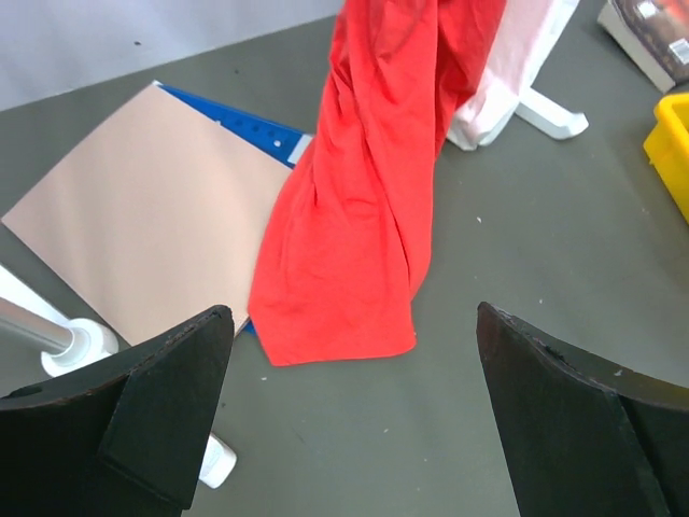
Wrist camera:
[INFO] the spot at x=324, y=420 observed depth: 371 mm
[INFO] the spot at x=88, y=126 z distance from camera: 541 mm
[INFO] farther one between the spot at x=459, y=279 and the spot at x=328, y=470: the spot at x=459, y=279
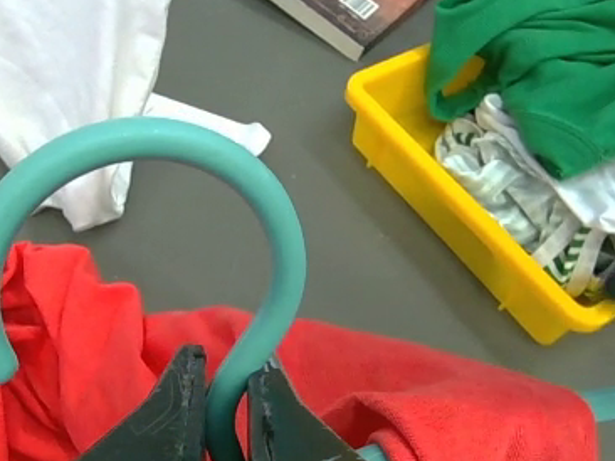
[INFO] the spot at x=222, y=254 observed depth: 476 mm
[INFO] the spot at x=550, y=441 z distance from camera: 153 mm
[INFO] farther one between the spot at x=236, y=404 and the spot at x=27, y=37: the spot at x=27, y=37
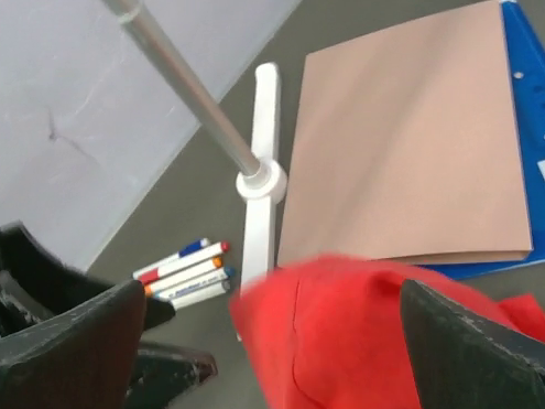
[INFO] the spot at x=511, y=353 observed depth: 82 mm
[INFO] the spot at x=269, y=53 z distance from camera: 650 mm
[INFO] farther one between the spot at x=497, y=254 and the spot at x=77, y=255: the spot at x=77, y=255
